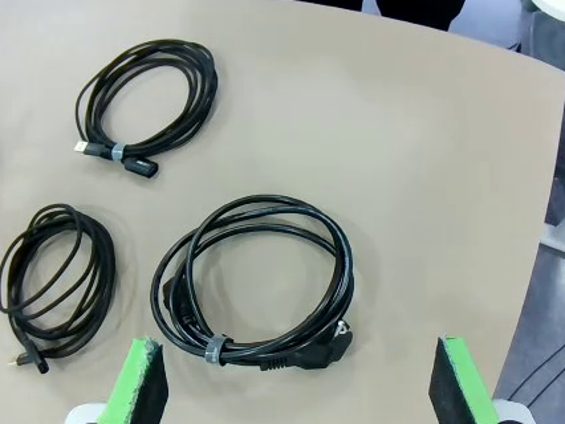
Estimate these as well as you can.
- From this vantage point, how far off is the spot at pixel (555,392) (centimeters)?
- 103.8 cm
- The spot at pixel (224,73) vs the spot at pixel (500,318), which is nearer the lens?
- The spot at pixel (500,318)
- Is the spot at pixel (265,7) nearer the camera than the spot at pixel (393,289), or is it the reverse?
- The spot at pixel (393,289)
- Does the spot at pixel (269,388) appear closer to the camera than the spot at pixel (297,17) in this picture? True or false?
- True
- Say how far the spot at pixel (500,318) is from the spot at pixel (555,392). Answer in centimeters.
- 96.5 cm
